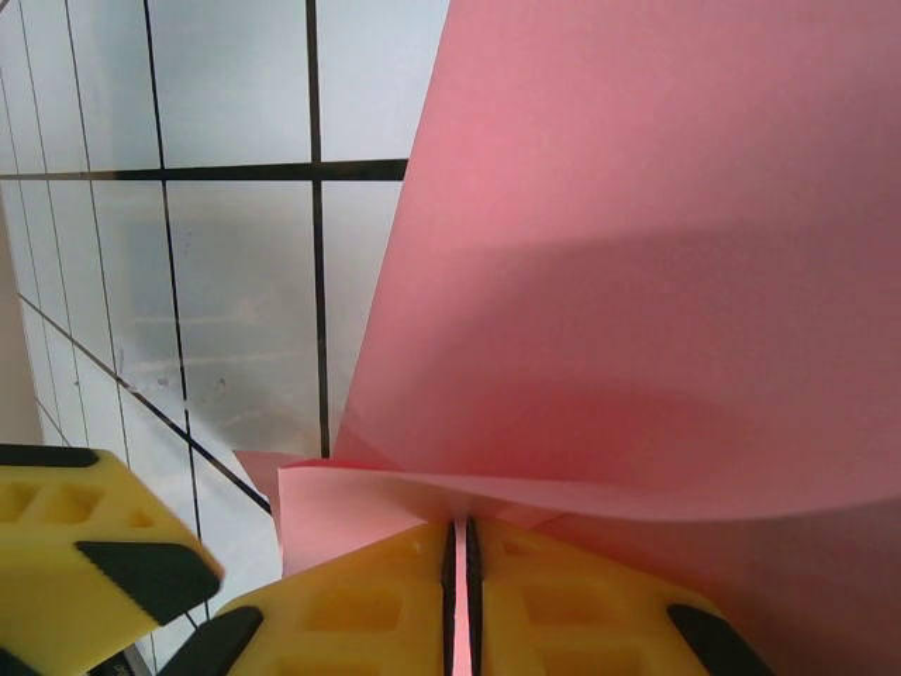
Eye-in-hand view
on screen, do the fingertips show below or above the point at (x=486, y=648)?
In the picture, the fingertips are above the point at (x=486, y=648).
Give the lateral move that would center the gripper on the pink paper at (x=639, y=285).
2.2 cm to the right to line up with the pink paper at (x=639, y=285).
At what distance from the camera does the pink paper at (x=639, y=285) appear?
Roughly 7.2 cm from the viewpoint.
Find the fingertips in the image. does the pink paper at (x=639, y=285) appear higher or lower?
The pink paper at (x=639, y=285) is higher in the image.
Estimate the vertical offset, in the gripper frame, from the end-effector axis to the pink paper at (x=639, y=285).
Jog 4.7 cm up.
